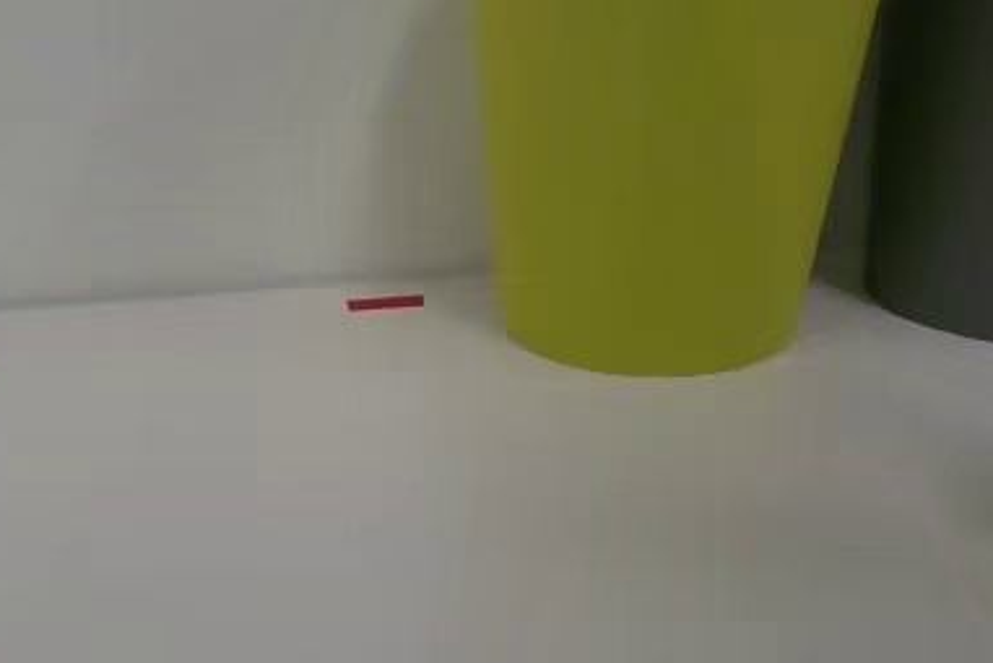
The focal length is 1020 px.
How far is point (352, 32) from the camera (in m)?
0.576
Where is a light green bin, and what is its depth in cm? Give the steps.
Location: (674, 105)
Edge pixels: (484, 125), (857, 95)
Span in pixels = √((857 − 484)² + (125 − 95)²) = 374 px
Actual span ≈ 17.2 cm
Depth = focal length × actual span ÷ span in pixels = 1020 × 17.2 ÷ 374 = 46.9 cm
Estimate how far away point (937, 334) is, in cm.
53.5
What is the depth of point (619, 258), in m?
0.482
